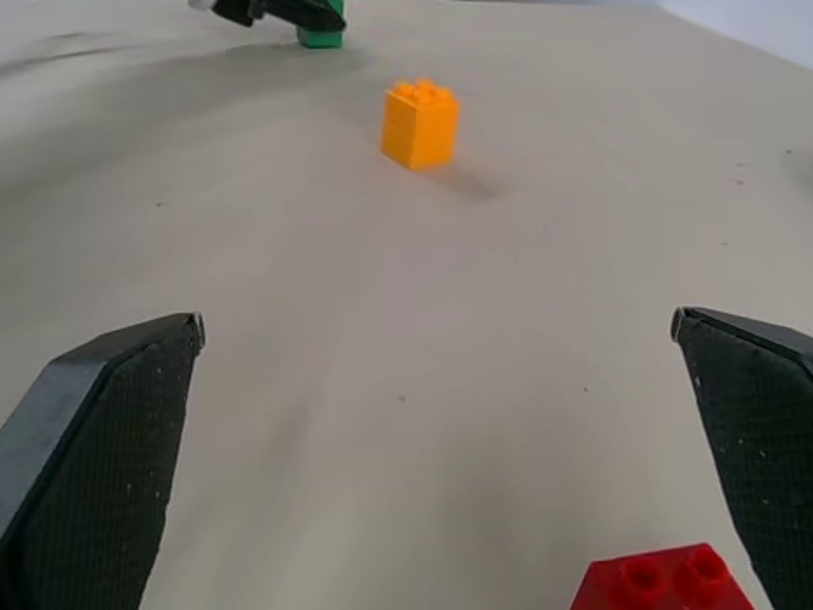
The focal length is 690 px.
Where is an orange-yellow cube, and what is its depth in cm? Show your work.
Location: (422, 110)
Edge pixels: (414, 169), (425, 80)
Apparent span = sqrt((425 - 414)^2 + (169 - 80)^2) = 90 px
Physical span ≈ 5.2 cm
Distance = focal length * physical span / apparent span = 690 * 5.2 / 90 = 39.9 cm
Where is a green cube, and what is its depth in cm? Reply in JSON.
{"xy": [308, 37], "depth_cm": 55.7}
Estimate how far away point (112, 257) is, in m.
0.287
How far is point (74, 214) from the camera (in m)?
0.313
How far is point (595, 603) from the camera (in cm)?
14.6
